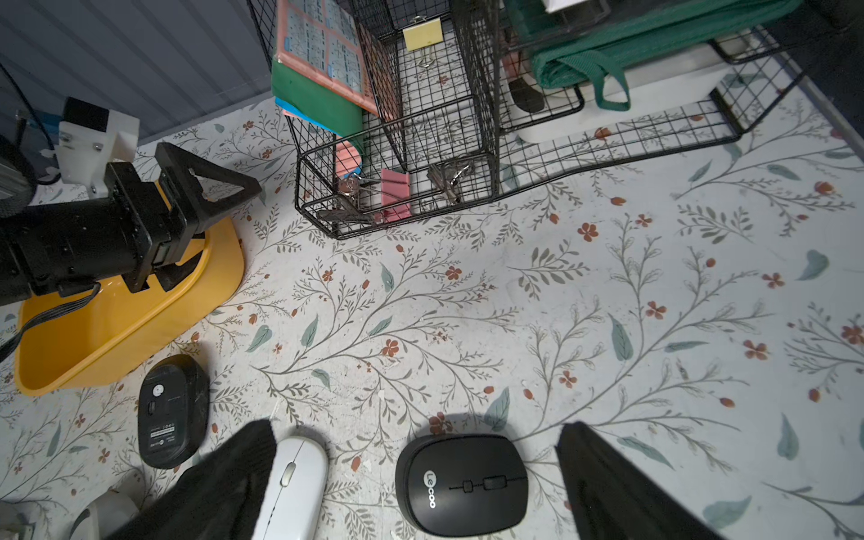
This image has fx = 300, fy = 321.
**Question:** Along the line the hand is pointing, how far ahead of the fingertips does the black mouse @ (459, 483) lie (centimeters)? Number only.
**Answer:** 6.7

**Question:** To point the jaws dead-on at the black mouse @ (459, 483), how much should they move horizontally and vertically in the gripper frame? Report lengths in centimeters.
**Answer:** right 2.8 / down 14.1

